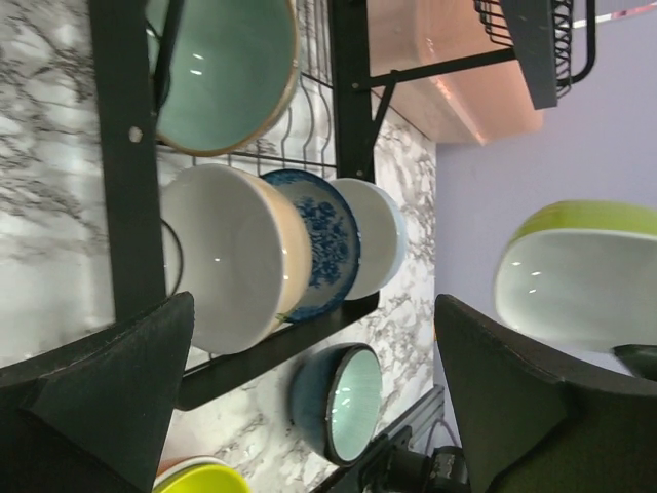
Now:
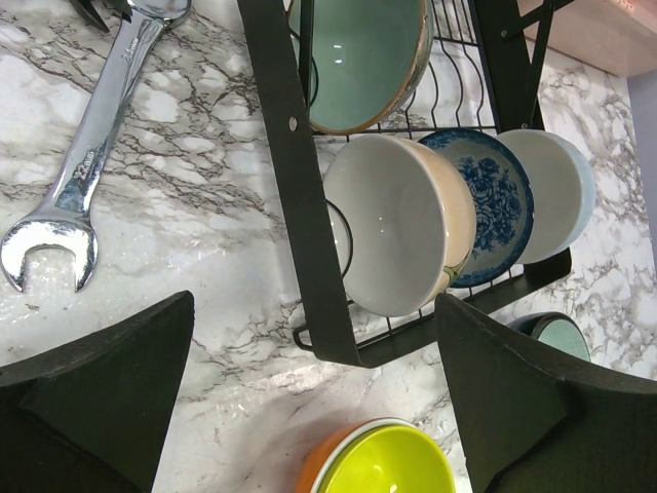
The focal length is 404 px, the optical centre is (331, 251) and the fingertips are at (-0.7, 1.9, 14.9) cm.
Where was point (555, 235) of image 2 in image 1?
[371, 276]
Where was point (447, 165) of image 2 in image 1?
[289, 206]
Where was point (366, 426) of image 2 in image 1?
[175, 468]
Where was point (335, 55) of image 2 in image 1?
[194, 65]
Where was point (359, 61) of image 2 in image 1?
[220, 79]
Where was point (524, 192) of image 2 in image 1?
[353, 241]
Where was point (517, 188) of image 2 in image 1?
[348, 236]
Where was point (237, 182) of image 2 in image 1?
[48, 179]
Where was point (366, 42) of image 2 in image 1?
[230, 62]
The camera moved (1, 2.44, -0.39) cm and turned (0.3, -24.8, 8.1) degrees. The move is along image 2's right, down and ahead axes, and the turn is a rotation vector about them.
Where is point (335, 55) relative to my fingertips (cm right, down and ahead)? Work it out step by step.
Match in image 1: (194, 65)
Lens distortion: small
Corrected for the turn = (194, 65) rotated by (-0.3, 24.8, -8.1) degrees = (351, 86)
Shift in y = 86 − 55 = 31 px
Pixels from centre = 86 − 251 = -165 px
Depth = (focal length × move down − pixels from centre × move ahead) ÷ shift = (404 × 2.44 − (-165) × (-0.39)) ÷ 31 = (985.76 − 64.35) ÷ 31 = 921.41 ÷ 31 = 29.7 cm
Right of the camera = (x − centre x) × depth ÷ focal length = (335 − 331) × 29.7 ÷ 404 = 0.3 cm
Down from the camera = (y − centre y) × depth ÷ focal length = (55 − 251) × 29.7 ÷ 404 = -14.4 cm
From the fingertips = (right, down, depth) − fingertips = (0.3, -14.4, 29.7) − (-0.7, 1.9, 14.9) = (1.0, -16.3, 14.8) cm
If I closed now, would that point be between the fingertips? no
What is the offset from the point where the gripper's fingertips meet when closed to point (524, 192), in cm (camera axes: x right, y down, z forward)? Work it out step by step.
Match in image 1: (353, 241)
Lens distortion: small
Corrected for the turn = (353, 241) rotated by (-0.3, 24.8, -8.1) degrees = (543, 225)
Shift in y = 225 − 192 = 33 px
Pixels from centre = 225 − 251 = -26 px
Depth = (focal length × move down − pixels from centre × move ahead) ÷ shift = (404 × 2.44 − (-26) × (-0.39)) ÷ 33 = (985.76 − 10.14) ÷ 33 = 975.62 ÷ 33 = 29.6 cm
Right of the camera = (x − centre x) × depth ÷ focal length = (524 − 331) × 29.6 ÷ 404 = 14.1 cm
Down from the camera = (y − centre y) × depth ÷ focal length = (192 − 251) × 29.6 ÷ 404 = -4.3 cm
From the fingertips = (right, down, depth) − fingertips = (14.1, -4.3, 29.6) − (-0.7, 1.9, 14.9) = (14.8, -6.2, 14.7) cm
If I closed now, would that point be between the fingertips? no
